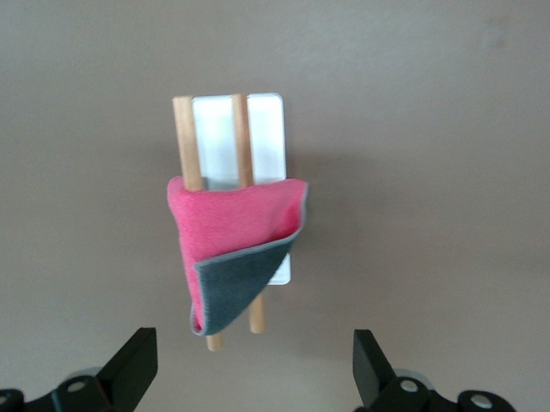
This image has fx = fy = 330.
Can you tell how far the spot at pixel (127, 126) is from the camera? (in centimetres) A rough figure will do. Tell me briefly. Roughly 40 cm.
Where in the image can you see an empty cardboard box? I'd need a view that shows the empty cardboard box, and this one doesn't.
